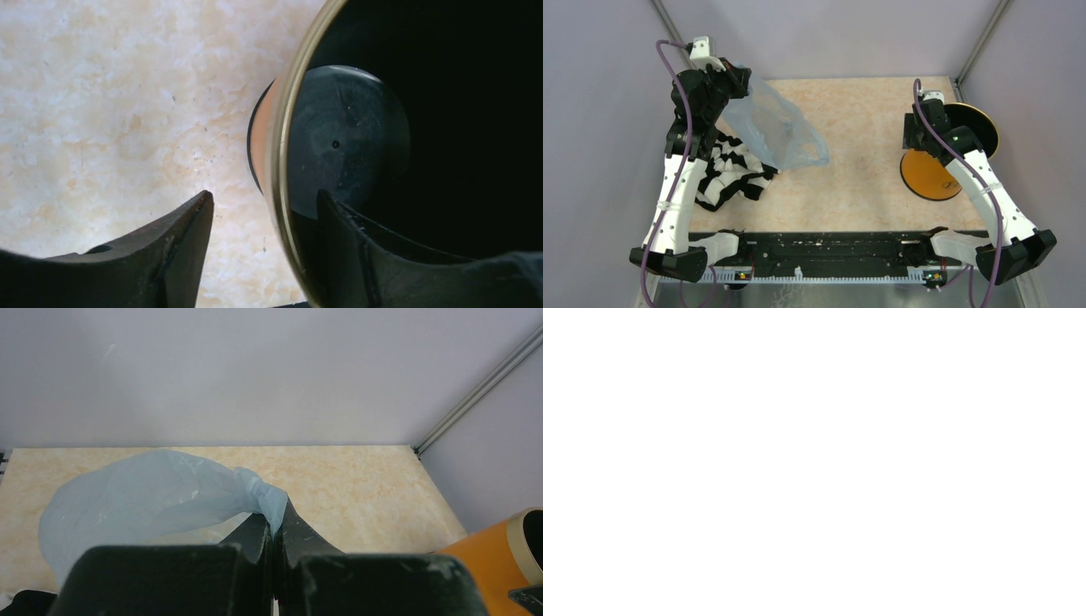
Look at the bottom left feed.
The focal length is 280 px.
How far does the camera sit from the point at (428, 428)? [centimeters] 93.1 centimeters
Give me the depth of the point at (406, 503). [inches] 31.6 inches
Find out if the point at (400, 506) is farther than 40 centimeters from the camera yes
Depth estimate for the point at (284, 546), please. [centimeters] 8.0 centimeters
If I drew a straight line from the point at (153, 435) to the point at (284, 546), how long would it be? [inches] 25.3 inches
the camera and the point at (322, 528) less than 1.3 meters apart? yes
